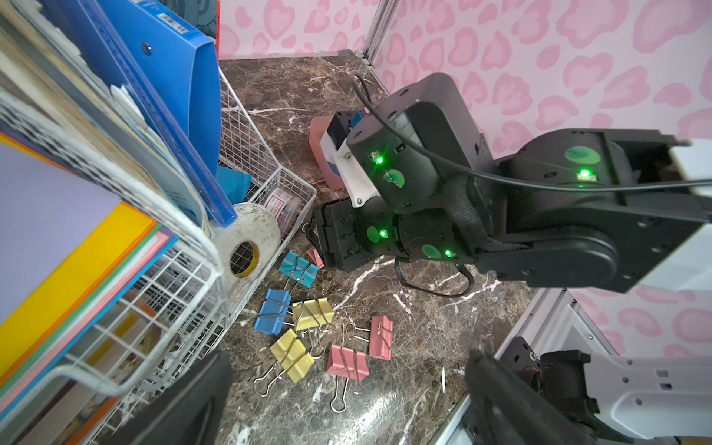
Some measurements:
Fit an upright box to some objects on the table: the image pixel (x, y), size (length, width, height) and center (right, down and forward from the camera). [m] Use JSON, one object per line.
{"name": "yellow binder clip", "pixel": [290, 352], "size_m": [0.068, 0.049, 0.035], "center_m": [-0.087, 0.160, 0.294]}
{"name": "blue binder clip", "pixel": [270, 320], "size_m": [0.050, 0.033, 0.028], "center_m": [-0.106, 0.107, 0.319]}
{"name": "pink binder clip", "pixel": [348, 363], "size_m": [0.068, 0.052, 0.027], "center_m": [-0.015, 0.187, 0.318]}

